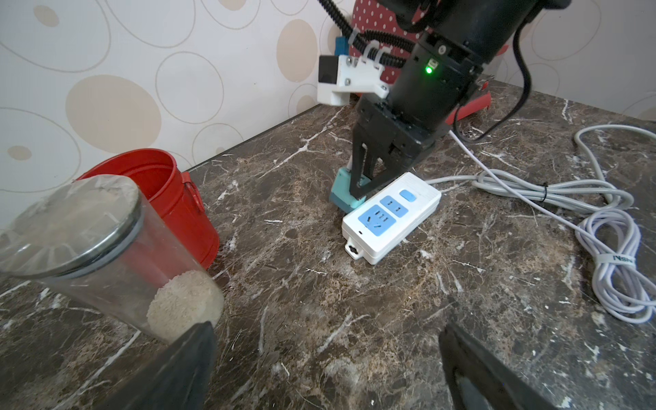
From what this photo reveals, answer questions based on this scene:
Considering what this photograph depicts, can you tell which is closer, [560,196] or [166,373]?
[166,373]

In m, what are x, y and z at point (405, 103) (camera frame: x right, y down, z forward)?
(0.068, -0.082, 0.198)

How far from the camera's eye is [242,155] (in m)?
0.419

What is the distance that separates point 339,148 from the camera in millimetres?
421

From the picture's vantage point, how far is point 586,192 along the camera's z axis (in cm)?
30.7

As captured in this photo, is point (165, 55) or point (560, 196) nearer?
point (560, 196)

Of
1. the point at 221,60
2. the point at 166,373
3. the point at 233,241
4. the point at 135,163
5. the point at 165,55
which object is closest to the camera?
the point at 166,373

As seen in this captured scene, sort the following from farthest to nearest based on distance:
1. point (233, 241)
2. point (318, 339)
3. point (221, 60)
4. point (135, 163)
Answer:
point (221, 60) → point (233, 241) → point (135, 163) → point (318, 339)

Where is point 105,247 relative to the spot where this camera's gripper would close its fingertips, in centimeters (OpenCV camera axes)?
(-12.0, -2.9, 3.0)

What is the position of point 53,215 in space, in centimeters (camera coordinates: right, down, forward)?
(-15.9, 0.6, 13.4)

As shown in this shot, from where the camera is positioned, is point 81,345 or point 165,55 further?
point 165,55

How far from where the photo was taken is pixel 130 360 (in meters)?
0.222

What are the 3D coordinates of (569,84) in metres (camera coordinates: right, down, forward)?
(0.557, -0.256, 0.522)

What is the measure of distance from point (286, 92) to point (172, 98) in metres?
0.220

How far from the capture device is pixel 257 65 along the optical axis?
0.436 metres

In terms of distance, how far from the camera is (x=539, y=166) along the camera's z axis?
0.366m

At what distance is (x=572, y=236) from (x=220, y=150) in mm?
567

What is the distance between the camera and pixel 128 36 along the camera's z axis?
30.5 cm

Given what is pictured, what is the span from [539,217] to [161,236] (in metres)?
0.428

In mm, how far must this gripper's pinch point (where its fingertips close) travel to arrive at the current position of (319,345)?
149

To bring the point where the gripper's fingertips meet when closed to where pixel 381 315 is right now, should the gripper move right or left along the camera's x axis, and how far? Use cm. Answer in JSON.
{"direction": "right", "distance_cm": 5.8}

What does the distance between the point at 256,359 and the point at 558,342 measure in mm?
285

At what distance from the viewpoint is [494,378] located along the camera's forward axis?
0.066 m

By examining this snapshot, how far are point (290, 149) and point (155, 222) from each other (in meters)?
0.290

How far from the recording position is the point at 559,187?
315 mm

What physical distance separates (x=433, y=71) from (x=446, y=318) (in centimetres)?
21.5

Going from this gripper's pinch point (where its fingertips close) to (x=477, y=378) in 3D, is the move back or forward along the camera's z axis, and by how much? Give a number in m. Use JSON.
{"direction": "back", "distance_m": 0.023}
